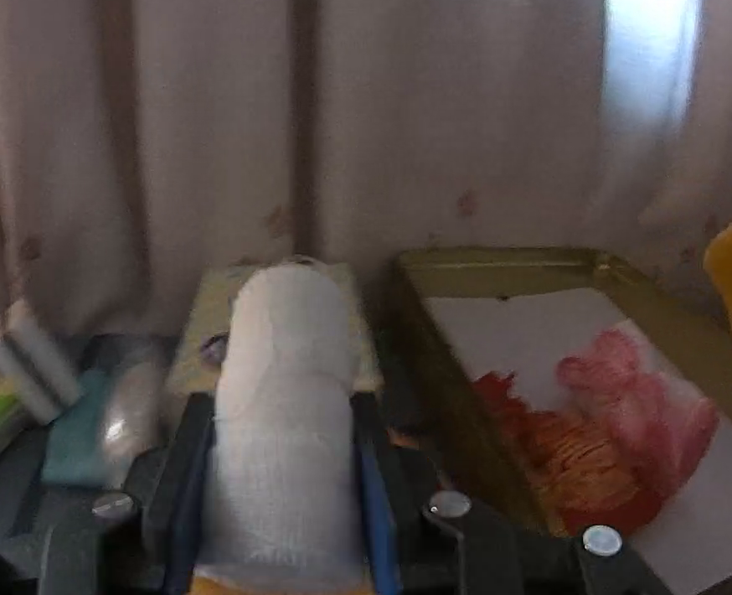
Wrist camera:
The spot at pixel (313, 190) is how far from the camera, in m?
=> Maybe 0.31m.
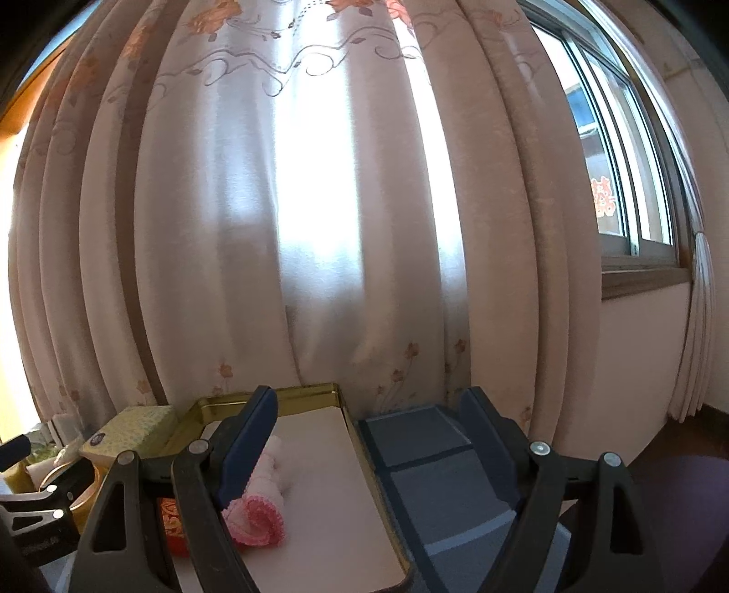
The spot at pixel (213, 485) is how far from the camera, in m?
=> Maybe 0.06m.
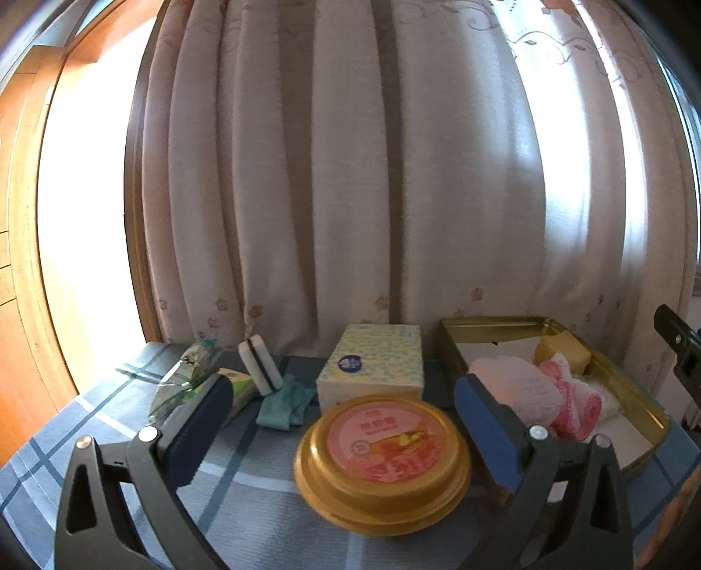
The spot at pixel (407, 181) is how far from the camera, in m?
=> Maybe 0.27m.
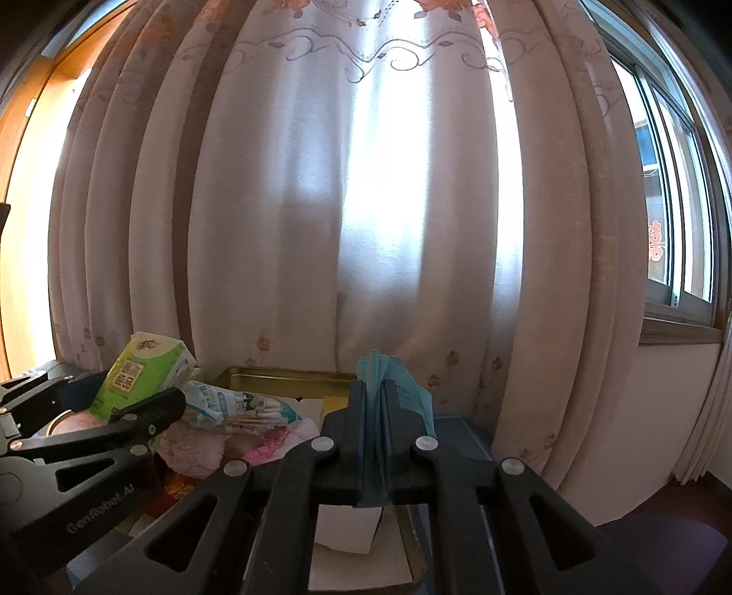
The spot at pixel (175, 469) is how far from the camera, in m?
=> Maybe 0.14m.
